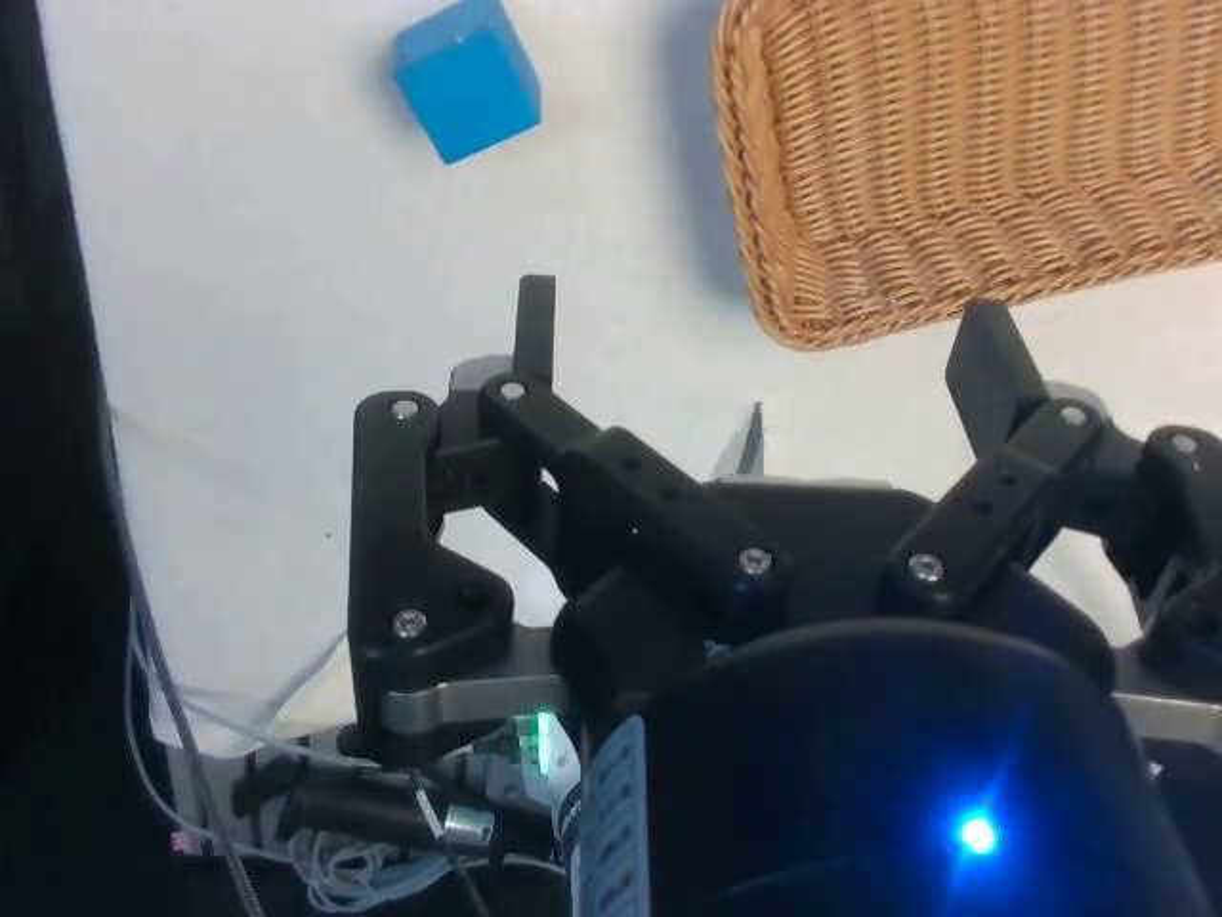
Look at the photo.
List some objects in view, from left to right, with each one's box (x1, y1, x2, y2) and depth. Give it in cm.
1. blue cube: [393, 0, 540, 164], 50.8 cm
2. brown wicker basket: [714, 0, 1222, 350], 58.9 cm

